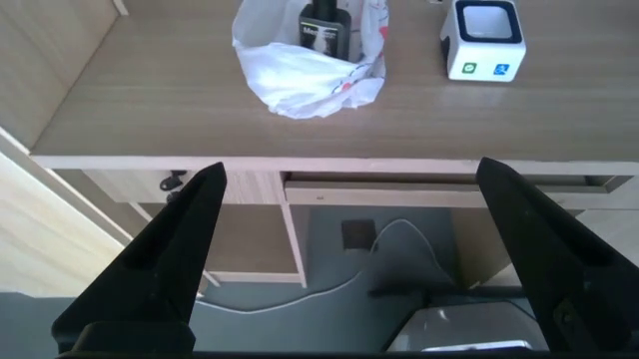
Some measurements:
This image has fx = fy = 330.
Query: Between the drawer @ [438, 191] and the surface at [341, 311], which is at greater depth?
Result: surface at [341, 311]
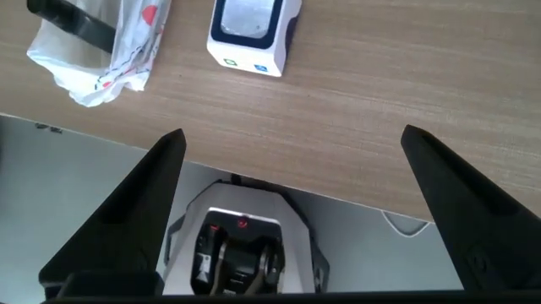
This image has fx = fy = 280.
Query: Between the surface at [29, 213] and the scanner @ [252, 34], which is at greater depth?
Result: surface at [29, 213]
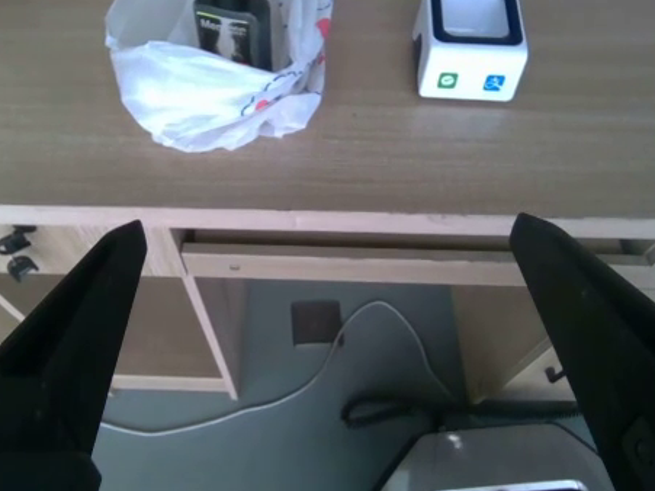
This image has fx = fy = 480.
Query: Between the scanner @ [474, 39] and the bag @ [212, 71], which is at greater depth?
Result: scanner
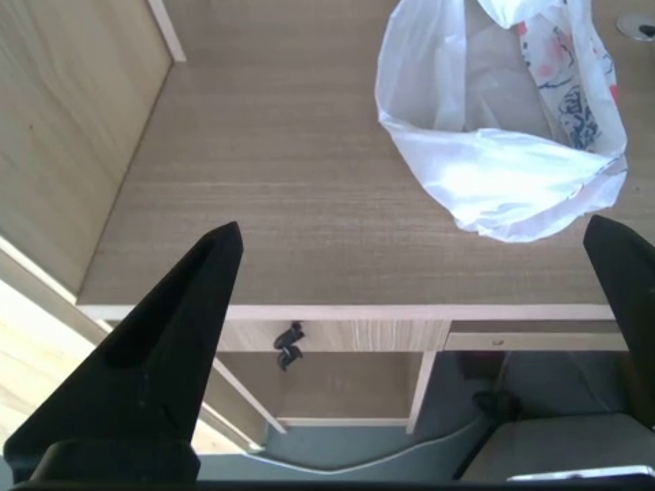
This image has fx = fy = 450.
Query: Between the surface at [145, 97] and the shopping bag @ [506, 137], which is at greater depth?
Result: surface at [145, 97]
